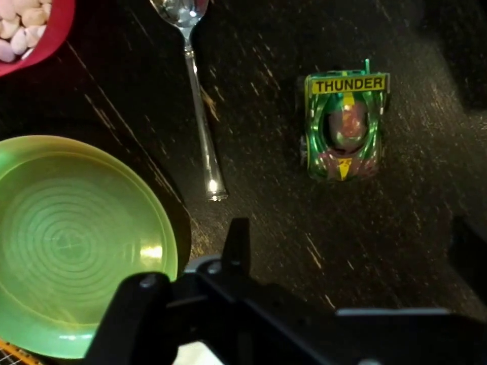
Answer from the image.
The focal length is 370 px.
**Which side of the image, right or left, is nearer to the toy car?**
right

**Sorting the image centre and the toy car by x descending, which comes first, the centre or the object?**
the object

**Which way should the camera turn, left or right, for the green bowl at [63, 228] to still be visible after whatever is at the centre of the current view has left the frame?**
left

